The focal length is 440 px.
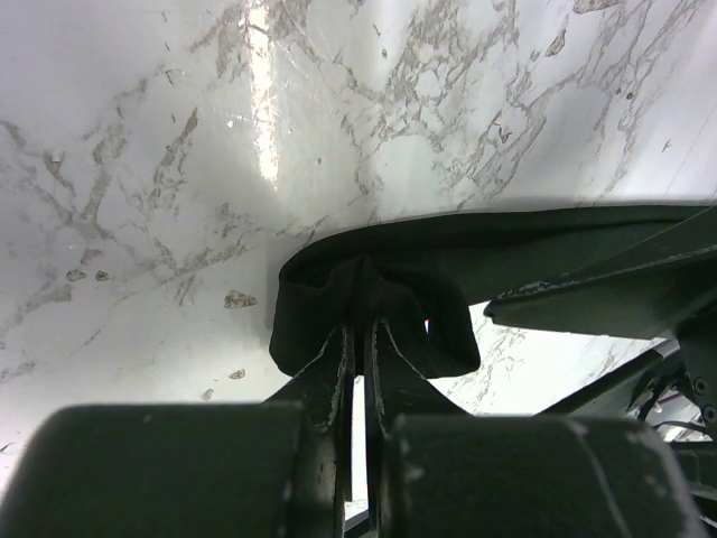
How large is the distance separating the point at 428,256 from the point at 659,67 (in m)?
0.120

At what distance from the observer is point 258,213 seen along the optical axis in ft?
0.391

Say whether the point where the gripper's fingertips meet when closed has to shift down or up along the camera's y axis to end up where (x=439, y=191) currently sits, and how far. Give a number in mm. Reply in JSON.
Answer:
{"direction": "up", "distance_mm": 46}

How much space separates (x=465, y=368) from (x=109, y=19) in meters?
0.136

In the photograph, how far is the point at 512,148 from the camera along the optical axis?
0.156m

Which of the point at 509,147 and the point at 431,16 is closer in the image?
the point at 431,16

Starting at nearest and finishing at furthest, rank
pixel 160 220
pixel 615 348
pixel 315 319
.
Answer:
pixel 160 220 → pixel 315 319 → pixel 615 348

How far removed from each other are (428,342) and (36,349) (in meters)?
0.111

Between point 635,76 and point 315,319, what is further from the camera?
point 635,76

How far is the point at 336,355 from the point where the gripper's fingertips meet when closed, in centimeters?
4.5

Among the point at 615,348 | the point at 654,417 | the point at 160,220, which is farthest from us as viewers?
the point at 654,417

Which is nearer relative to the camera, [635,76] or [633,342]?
[635,76]

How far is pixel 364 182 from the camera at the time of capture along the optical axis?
0.430 ft

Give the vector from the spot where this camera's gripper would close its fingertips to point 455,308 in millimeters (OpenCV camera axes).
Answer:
(32, -6, -1)

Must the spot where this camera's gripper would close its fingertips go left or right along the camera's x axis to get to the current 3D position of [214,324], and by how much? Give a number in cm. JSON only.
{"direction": "left", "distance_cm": 4.4}

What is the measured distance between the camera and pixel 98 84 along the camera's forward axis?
3.31 inches

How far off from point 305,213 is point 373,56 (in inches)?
1.79

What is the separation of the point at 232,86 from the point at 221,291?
2.27 inches

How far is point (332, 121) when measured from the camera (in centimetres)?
11.4

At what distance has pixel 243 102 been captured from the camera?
0.328 feet

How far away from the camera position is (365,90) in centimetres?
11.4

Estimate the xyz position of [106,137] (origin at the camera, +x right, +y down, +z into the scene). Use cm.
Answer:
(-5.4, -2.8, 9.0)

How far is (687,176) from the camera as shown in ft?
0.797

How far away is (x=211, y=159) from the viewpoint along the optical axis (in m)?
0.104

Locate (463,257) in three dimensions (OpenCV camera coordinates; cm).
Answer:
(3.8, -0.5, 16.9)

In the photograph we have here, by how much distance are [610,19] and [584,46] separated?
0.011 m

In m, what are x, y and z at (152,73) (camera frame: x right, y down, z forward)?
(-0.043, -0.040, 0.088)
